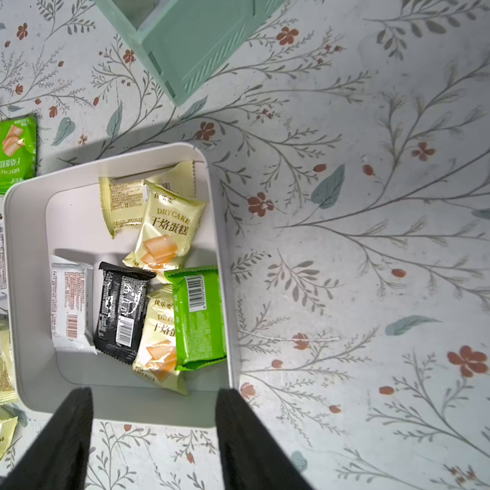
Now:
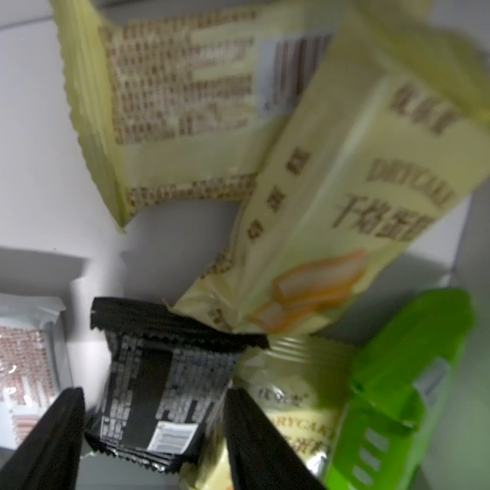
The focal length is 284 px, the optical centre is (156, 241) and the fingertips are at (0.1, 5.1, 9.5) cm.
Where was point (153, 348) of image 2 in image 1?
[115, 274]
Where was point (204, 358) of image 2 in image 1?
[133, 281]
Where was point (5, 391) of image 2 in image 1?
[67, 302]
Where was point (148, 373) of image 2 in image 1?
[114, 284]
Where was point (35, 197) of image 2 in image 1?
[90, 230]
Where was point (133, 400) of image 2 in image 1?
[109, 298]
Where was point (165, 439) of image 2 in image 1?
[122, 329]
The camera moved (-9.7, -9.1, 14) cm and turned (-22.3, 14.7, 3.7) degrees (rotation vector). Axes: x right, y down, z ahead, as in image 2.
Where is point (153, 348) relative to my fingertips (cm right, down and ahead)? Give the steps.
Match in image 1: (115, 274)
Lens distortion: small
Without the rotation = (115, 274) rotated by (22.3, -14.7, -3.7) degrees = (31, 165)
Shift in y = 165 − 348 = -183 px
Pixels from centre = 165 − 241 = -76 px
Depth = (focal length × move down − pixels from centre × move ahead) ÷ shift = (284 × (-9.1) − (-76) × 14) ÷ (-183) = (-2584.4 − (-1064)) ÷ (-183) = -1520.4 ÷ (-183) = 8.3 cm
Right of the camera ≈ -0.1 cm
Down from the camera ≈ 2.9 cm
Offset = (right, down, depth) − fingertips = (-0.1, 2.9, 8.3) − (0.1, 5.1, 9.5) = (-0.2, -2.2, -1.2) cm
Between the fingers? no
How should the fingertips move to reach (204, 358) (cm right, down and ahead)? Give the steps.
Match in image 1: (133, 281)
Lens distortion: small
Without the rotation = (133, 281) rotated by (22.3, -14.7, -3.7) degrees = (53, 171)
Shift in y = 171 − 358 = -187 px
Pixels from centre = 171 − 241 = -70 px
Depth = (focal length × move down − pixels from centre × move ahead) ÷ shift = (284 × (-9.1) − (-70) × 14) ÷ (-187) = (-2584.4 − (-980)) ÷ (-187) = -1604.4 ÷ (-187) = 8.6 cm
Right of the camera ≈ 1.5 cm
Down from the camera ≈ 3.3 cm
Offset = (right, down, depth) − fingertips = (1.5, 3.3, 8.6) − (0.1, 5.1, 9.5) = (1.4, -1.8, -0.9) cm
Between the fingers? no
